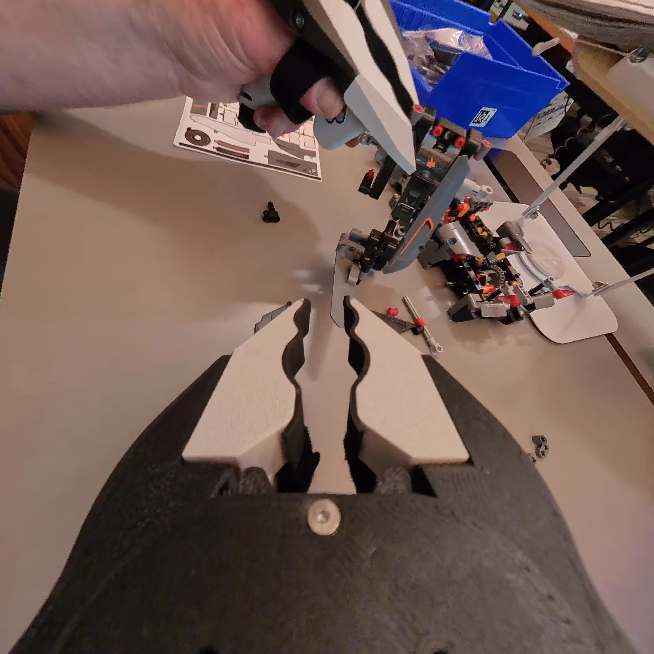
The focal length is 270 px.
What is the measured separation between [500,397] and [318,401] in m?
0.177

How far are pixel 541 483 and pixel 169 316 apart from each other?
0.212 metres

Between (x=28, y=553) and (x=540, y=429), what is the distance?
14.10 inches

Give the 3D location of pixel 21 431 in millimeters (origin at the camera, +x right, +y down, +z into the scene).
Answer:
(-160, 55, 144)

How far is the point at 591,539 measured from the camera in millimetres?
220

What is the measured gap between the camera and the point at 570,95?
1520 millimetres

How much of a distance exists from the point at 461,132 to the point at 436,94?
1.049 ft

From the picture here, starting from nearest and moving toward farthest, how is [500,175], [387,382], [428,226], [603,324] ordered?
[387,382] < [428,226] < [603,324] < [500,175]

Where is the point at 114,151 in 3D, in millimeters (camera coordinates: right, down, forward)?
(-186, -154, 241)

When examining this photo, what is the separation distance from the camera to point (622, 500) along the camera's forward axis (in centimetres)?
24.7

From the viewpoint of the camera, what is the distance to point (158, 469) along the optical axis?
0.197ft

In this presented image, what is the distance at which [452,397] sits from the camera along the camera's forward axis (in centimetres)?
7.9

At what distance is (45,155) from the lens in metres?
0.217

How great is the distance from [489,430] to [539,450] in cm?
23.4

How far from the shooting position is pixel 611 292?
410 millimetres

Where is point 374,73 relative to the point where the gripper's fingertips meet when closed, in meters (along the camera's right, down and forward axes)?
(0.027, -0.129, 0.004)

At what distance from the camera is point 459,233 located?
0.888 ft

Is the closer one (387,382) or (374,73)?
(387,382)

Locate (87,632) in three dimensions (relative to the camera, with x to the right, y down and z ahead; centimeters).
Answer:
(-3.3, 4.2, 3.7)

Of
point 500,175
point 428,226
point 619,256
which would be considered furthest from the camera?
point 619,256

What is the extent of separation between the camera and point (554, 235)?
0.424 m

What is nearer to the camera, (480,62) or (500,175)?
(480,62)

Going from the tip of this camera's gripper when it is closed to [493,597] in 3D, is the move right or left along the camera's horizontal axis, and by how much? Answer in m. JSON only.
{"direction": "right", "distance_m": 0.024}

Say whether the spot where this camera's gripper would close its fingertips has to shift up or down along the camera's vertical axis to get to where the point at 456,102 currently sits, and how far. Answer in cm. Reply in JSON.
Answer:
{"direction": "up", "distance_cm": 33.1}

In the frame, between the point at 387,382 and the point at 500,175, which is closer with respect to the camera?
the point at 387,382

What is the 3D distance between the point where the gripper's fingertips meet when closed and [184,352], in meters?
0.108

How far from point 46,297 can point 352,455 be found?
0.225m
